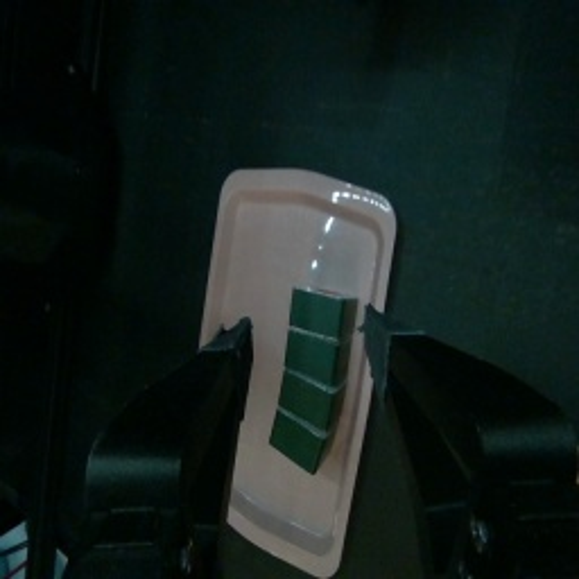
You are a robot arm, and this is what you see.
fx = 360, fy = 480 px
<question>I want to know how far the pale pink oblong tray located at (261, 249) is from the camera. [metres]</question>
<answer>It's about 0.316 m away.</answer>
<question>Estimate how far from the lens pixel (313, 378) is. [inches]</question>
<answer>10.0 in from the camera.</answer>
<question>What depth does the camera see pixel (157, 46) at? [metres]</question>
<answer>0.376 m or so.</answer>
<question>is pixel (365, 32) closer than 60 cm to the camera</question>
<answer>Yes.</answer>
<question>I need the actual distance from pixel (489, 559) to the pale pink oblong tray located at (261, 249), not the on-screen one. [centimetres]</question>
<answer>I get 26.2 cm.</answer>
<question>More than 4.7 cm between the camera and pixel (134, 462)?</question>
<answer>Yes.</answer>
